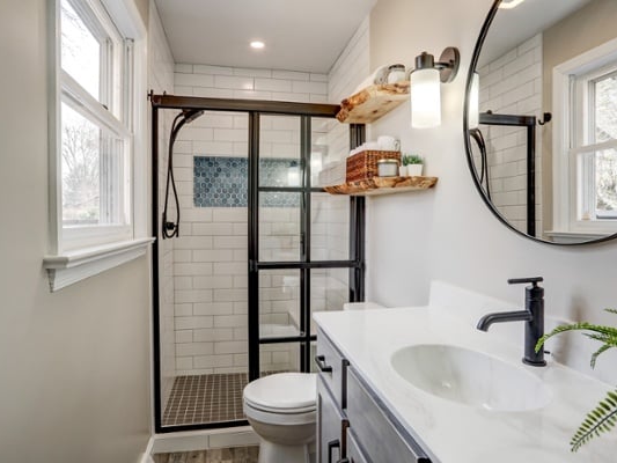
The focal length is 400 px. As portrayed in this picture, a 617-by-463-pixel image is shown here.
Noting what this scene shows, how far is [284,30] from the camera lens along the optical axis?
2682 millimetres

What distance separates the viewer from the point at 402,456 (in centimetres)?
77

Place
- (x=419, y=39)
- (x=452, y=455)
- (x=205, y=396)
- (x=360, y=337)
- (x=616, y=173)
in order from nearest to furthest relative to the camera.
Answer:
1. (x=452, y=455)
2. (x=616, y=173)
3. (x=360, y=337)
4. (x=419, y=39)
5. (x=205, y=396)

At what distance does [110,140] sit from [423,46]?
1428 millimetres

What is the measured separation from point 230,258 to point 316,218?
1116 millimetres

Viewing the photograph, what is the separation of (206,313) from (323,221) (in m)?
1.39

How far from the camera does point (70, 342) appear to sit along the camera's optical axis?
113cm

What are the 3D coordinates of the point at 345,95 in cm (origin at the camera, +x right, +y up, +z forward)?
(27, 100, 294)

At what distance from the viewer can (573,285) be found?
101cm

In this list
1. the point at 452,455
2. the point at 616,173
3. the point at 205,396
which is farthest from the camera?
the point at 205,396

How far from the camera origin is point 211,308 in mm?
3311

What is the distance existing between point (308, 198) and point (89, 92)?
1.33m

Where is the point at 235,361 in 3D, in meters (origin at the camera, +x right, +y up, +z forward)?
(-0.60, -1.07, 3.32)

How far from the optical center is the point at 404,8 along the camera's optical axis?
194cm

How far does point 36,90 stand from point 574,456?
4.19 feet

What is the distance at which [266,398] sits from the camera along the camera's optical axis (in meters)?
1.94

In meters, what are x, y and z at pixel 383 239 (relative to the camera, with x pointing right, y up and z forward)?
(0.42, -0.04, 2.24)

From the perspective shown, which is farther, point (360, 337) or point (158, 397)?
point (158, 397)

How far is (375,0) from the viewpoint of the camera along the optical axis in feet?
7.54

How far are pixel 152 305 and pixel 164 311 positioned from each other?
1.60 ft

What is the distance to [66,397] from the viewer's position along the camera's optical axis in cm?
110

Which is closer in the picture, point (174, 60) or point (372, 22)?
point (372, 22)

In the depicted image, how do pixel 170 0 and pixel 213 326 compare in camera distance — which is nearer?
pixel 170 0
